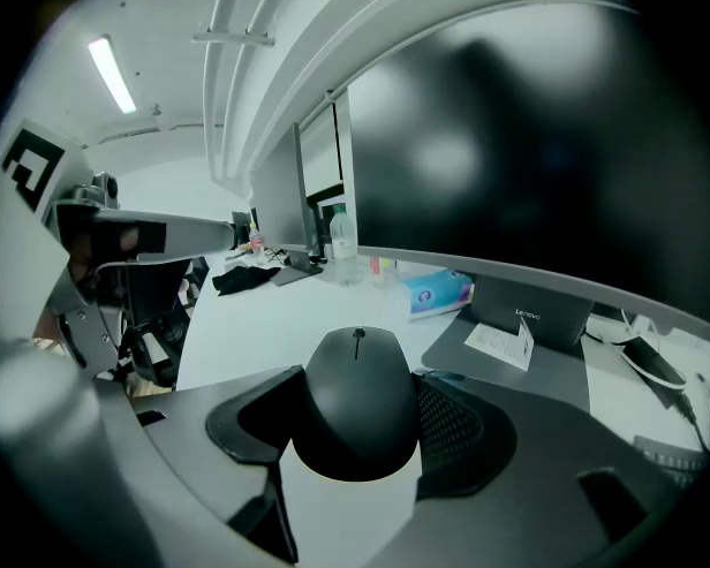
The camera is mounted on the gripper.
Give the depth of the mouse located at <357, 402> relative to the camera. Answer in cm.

7.8 centimeters.

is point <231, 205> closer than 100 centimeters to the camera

No.

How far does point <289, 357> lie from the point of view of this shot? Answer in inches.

9.6 inches.

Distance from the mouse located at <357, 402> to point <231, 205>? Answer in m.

3.405 meters.

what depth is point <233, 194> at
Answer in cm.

239.6 centimeters.

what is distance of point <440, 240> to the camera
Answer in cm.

18.6 centimeters.

